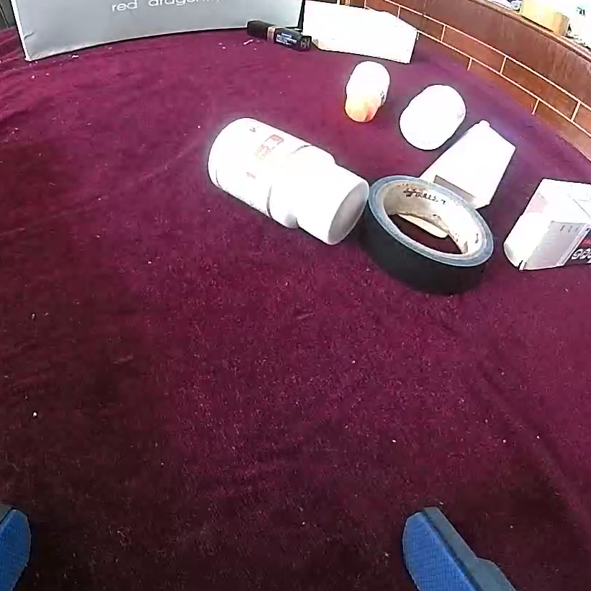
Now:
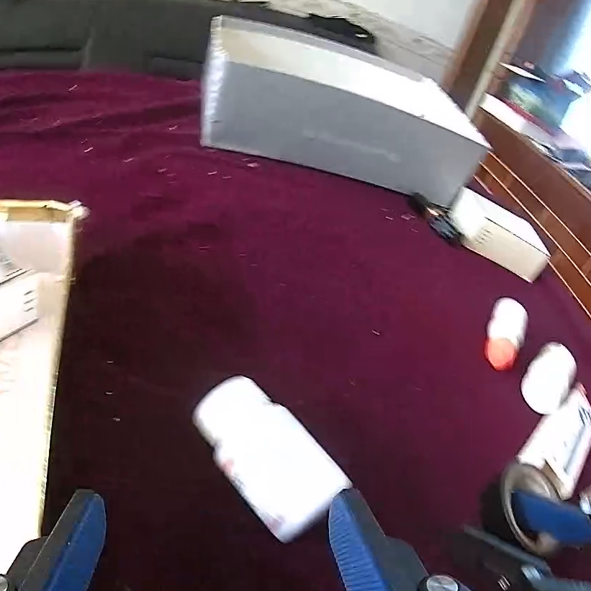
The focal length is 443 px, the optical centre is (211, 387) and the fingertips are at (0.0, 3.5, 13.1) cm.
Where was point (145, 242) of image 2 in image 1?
out of view
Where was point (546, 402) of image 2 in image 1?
[435, 138]
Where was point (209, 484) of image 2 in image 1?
[8, 293]
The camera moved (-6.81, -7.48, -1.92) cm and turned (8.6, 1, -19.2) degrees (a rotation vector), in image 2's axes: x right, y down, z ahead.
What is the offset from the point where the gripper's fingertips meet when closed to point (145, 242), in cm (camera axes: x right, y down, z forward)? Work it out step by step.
In image 1: out of view, so can't triangulate
Depth by eye ≈ 26.3 cm
Right of the camera ≈ -4.2 cm
Down from the camera ≈ -9.1 cm
Offset = (right, down, depth) - fingertips = (-4.2, -9.1, 26.3) - (0.0, 3.5, 13.1) = (-4.2, -12.6, 13.2) cm
Between the fingers? no
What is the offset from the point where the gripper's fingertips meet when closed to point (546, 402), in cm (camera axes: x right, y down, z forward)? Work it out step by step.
In image 1: (435, 138)
Lens distortion: too large to triangulate
Depth by eye ≈ 24.7 cm
Right of the camera ≈ 23.6 cm
Down from the camera ≈ 1.0 cm
Offset = (right, down, depth) - fingertips = (23.6, 1.0, 24.7) - (0.0, 3.5, 13.1) = (23.6, -2.5, 11.6) cm
Between the fingers? no
